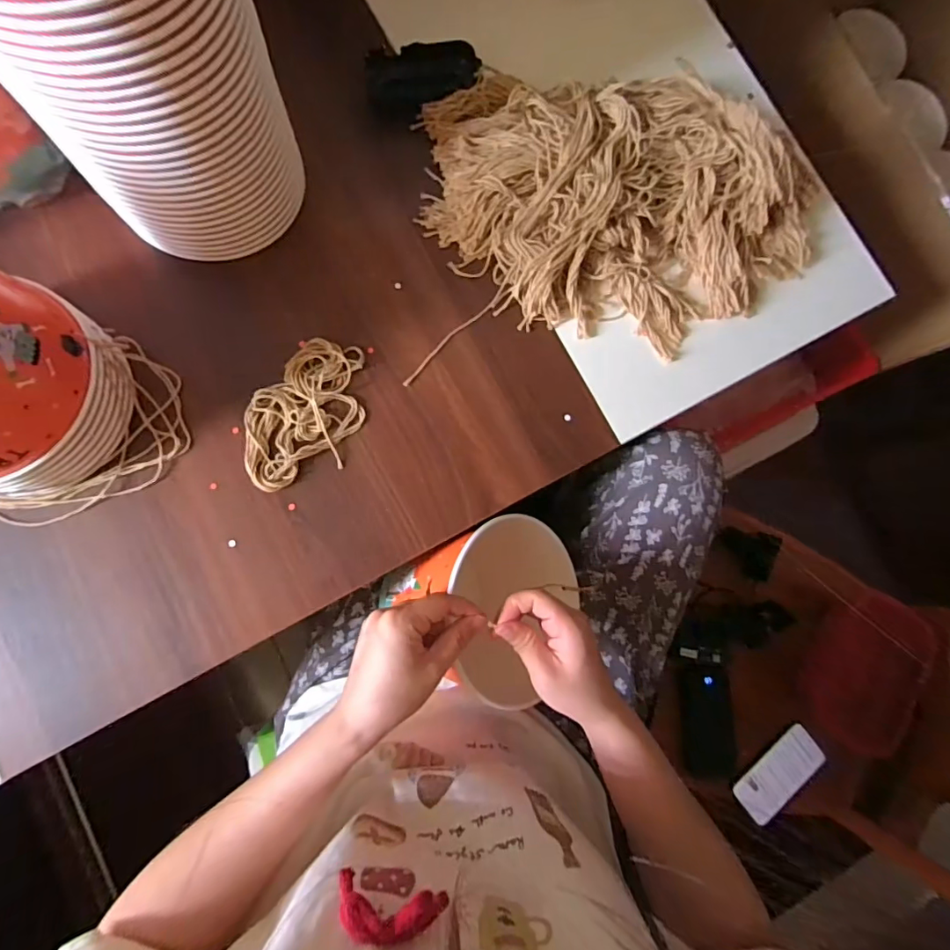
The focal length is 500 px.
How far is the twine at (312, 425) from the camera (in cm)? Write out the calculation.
Edges: (362, 349), (258, 488)
Physical span across the view ≈ 14.9 cm
Span in the image = sqrt((362 - 258)^2 + (488 - 349)^2) = 174 px
Depth = focal length * physical span / span in the image = 500 * 14.9 / 174 = 42.8 cm
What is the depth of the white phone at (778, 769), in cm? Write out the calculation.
Edges: (814, 739), (744, 810)
Physical span across the view ≈ 15.6 cm
Span in the image = sqrt((814 - 744)^2 + (810 - 739)^2) = 100 px
Depth = focal length * physical span / span in the image = 500 * 15.6 / 100 = 78.0 cm
